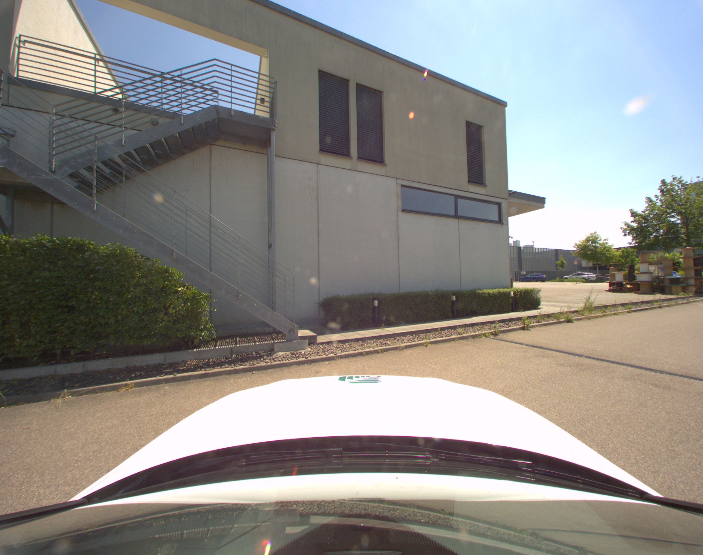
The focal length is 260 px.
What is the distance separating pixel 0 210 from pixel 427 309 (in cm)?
1002

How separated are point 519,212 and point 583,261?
104 ft

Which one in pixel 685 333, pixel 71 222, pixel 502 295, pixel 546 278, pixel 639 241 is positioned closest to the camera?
pixel 71 222

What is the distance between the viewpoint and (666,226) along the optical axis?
2384 centimetres

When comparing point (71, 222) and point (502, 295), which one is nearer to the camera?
point (71, 222)

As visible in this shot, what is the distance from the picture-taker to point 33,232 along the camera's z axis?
5387 millimetres

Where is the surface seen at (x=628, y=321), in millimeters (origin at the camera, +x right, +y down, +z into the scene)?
(8429, 1409, 8162)

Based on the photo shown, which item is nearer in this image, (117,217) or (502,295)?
(117,217)

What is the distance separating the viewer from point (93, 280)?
4010 millimetres

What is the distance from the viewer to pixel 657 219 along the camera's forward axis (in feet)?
85.4

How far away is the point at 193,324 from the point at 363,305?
4022mm

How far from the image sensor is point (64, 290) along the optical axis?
387 cm

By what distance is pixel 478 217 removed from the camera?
1281cm

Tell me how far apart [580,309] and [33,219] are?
1571 centimetres

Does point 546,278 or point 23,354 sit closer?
point 23,354

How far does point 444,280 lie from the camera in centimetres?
1005

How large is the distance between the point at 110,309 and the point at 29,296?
0.89 meters

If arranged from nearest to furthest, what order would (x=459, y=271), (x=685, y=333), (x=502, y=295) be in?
(x=685, y=333), (x=502, y=295), (x=459, y=271)

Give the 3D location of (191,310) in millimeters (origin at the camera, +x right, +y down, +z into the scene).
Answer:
(-2938, 606, 4674)

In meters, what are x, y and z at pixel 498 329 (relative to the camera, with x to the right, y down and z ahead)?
(3.82, 1.43, 7.08)

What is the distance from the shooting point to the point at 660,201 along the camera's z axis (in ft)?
84.3

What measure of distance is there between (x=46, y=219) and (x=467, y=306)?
35.9ft

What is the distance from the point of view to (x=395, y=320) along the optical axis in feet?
25.2
